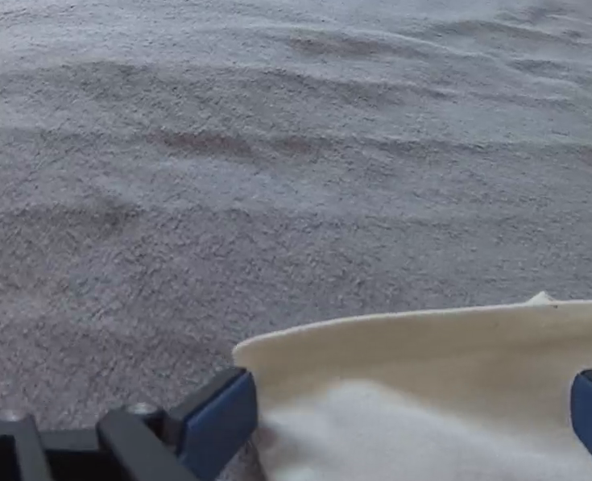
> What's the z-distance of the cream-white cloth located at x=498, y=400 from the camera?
approximately 0.153 meters
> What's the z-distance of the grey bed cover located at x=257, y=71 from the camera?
approximately 0.314 meters
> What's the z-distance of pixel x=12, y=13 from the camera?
approximately 0.368 meters
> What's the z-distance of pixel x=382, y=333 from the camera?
approximately 0.159 meters
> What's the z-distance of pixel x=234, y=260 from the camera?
approximately 0.207 meters
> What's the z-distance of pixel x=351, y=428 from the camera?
approximately 0.144 meters
